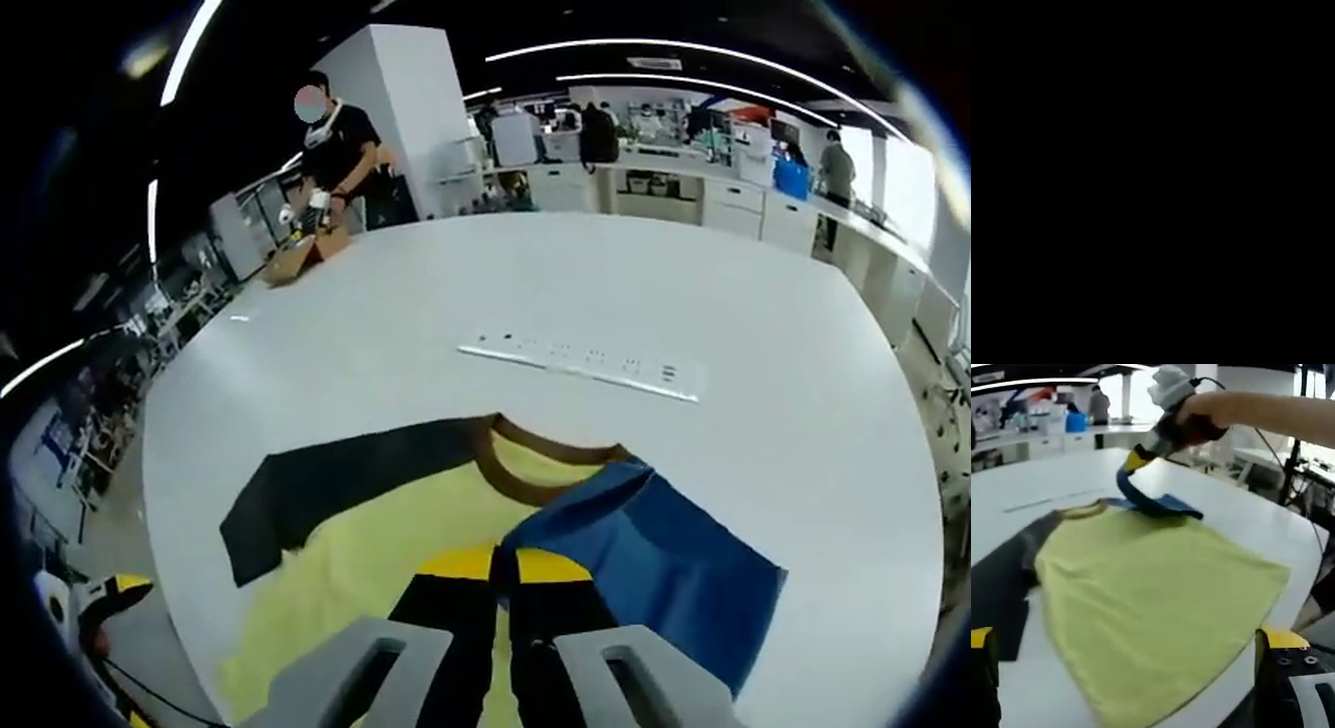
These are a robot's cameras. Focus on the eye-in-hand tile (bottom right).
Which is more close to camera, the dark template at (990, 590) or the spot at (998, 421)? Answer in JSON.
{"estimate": "dark template at (990, 590)"}

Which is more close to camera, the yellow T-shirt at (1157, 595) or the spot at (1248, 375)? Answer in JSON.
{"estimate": "yellow T-shirt at (1157, 595)"}

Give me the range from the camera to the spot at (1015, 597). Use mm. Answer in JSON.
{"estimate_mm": 244}

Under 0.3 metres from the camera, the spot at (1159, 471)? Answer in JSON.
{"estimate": false}

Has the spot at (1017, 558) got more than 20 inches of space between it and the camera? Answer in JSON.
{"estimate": false}

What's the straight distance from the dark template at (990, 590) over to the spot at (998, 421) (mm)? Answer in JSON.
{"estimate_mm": 6163}

